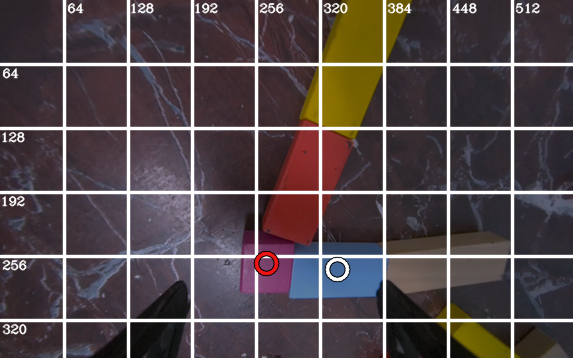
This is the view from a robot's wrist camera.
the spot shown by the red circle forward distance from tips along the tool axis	0.8 inches.
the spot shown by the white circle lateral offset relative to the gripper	Right: 1.3 inches.
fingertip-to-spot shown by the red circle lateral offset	Left: 0.4 inches.
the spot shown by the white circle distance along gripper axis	0.9 inches.
